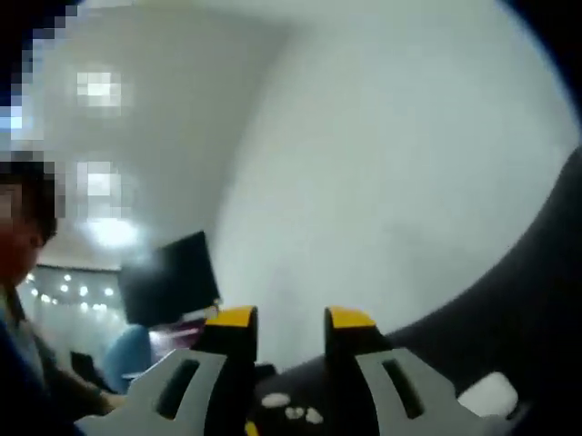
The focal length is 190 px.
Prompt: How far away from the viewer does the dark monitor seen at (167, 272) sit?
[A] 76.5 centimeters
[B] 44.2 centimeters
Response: A

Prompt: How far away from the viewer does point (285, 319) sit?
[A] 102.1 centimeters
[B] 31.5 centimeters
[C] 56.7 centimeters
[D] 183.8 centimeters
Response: A

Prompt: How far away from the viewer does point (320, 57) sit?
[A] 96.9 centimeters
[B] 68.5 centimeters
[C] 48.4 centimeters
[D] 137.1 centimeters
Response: B

